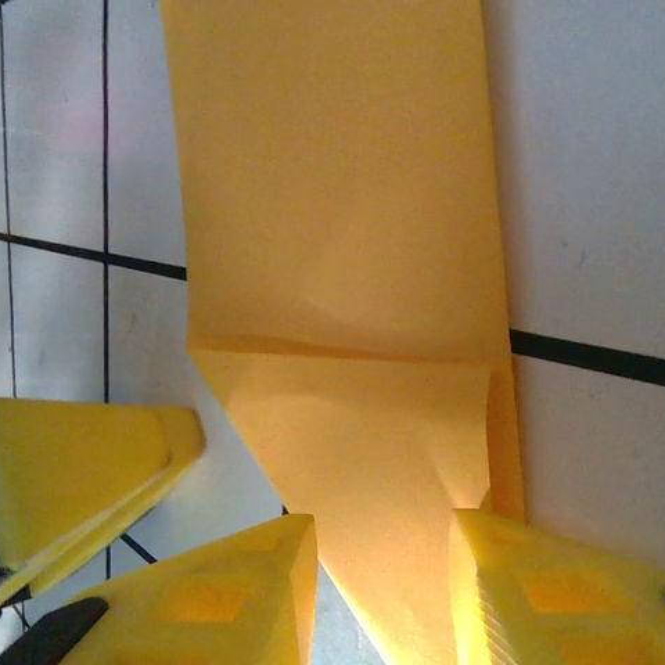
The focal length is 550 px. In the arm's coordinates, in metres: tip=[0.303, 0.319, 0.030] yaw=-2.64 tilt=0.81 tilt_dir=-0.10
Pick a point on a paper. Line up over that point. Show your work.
Paper: at (342, 207)
Where the gripper would land: (435, 513)
Gap right in the picture ≈ -0.021 m
Gap up in the picture ≈ 0.062 m
Picture right, in the arm's axes = (cos(yaw), sin(yaw)) = (cos(-2.64), sin(-2.64)) = (-0.877, -0.481)
Picture up, in the arm's axes = (-sin(yaw), cos(yaw)) = (0.481, -0.877)
Move = gap right × picture right + gap up × picture up = -0.021 × (-0.877, -0.481) + 0.062 × (0.481, -0.877) = (0.048, -0.044) m
Target = tip + move = (0.303, 0.319) + (0.048, -0.044) = (0.351, 0.275) m
Distance to move = √(0.048² + (-0.044)²) = 0.065 m
Lined up before moving (within 0.02 m)? 0.065 ≥ 0.02, so no
